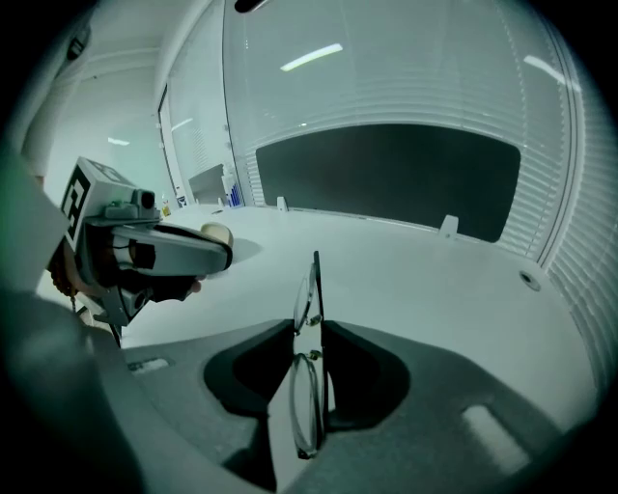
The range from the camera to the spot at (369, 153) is 31 cm.
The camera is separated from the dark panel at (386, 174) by 31 cm.
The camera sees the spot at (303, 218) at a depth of 46 cm.
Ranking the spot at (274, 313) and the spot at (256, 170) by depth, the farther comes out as the spot at (256, 170).
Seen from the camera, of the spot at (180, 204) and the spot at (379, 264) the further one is the spot at (180, 204).
